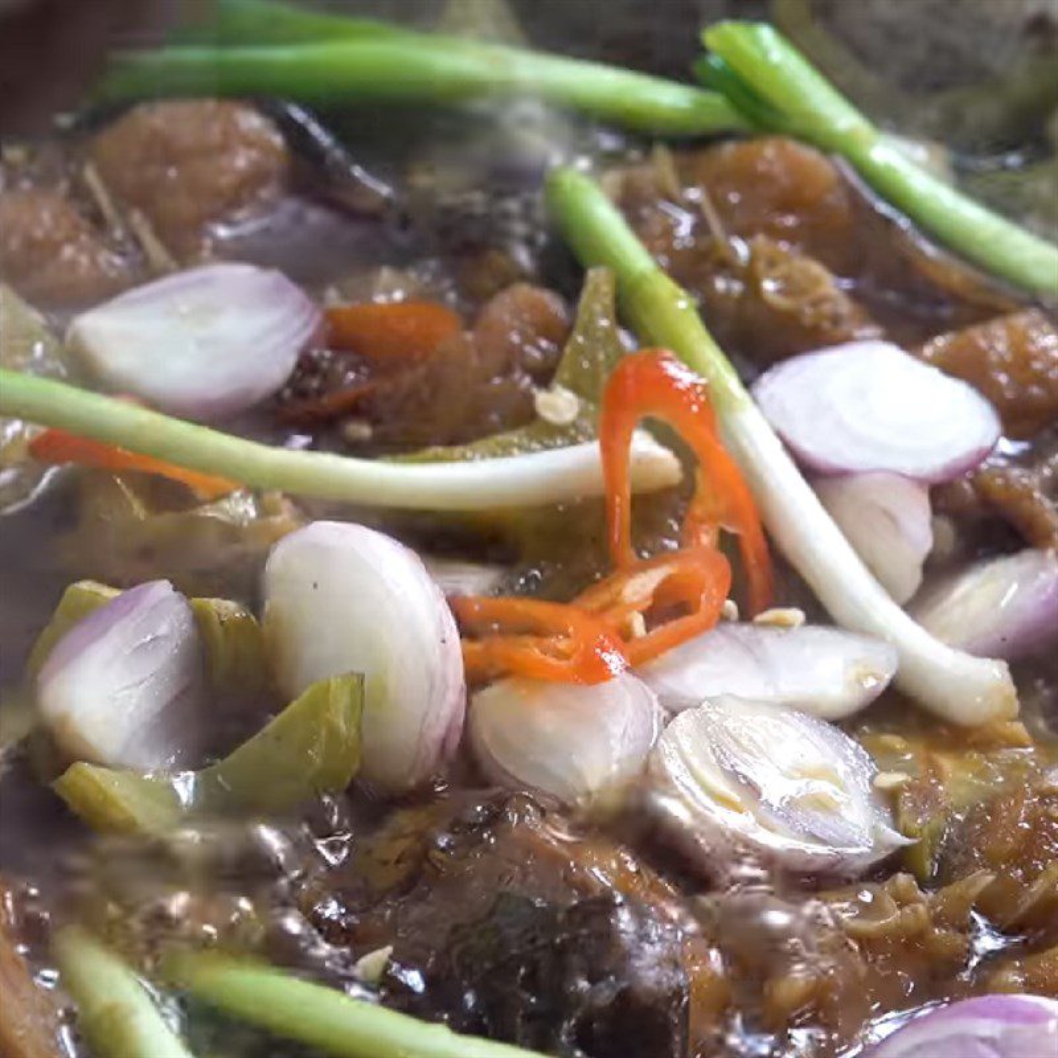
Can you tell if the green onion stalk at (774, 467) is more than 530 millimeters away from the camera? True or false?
False.
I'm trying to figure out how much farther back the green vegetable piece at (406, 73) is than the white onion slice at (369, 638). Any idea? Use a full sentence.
Behind the white onion slice at (369, 638), at a greater camera distance, sits the green vegetable piece at (406, 73), by 95 millimeters.
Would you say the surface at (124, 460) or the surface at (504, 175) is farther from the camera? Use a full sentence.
Measured from the camera, the farther of the surface at (124, 460) and the surface at (504, 175) is the surface at (504, 175).
